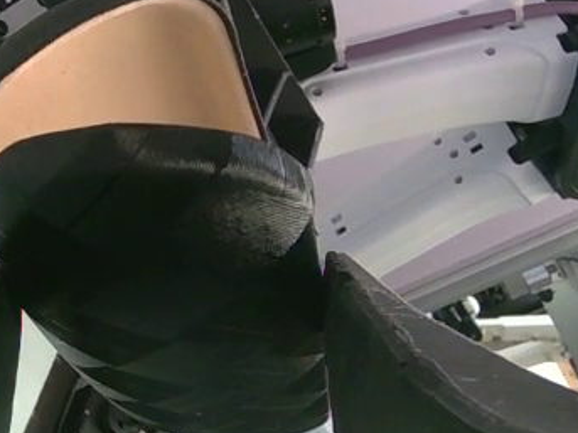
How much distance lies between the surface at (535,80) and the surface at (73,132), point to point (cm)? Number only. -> 34.1
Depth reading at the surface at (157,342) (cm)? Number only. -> 12.8
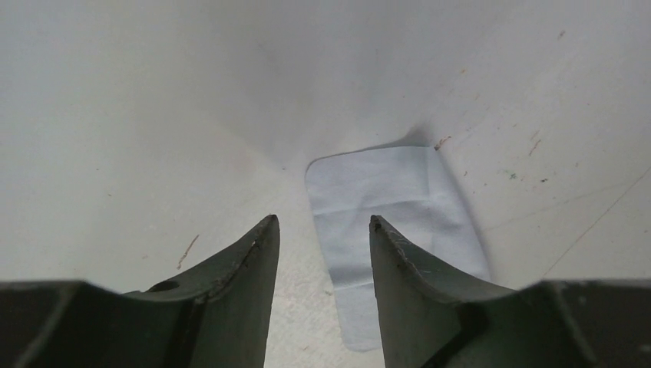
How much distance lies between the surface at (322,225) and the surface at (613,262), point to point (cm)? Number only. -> 18.5
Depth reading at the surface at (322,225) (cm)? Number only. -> 18.0
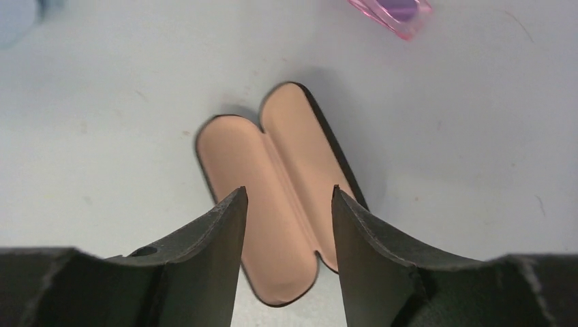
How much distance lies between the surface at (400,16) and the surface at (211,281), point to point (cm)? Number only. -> 25.4
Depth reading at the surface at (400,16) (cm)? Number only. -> 24.6
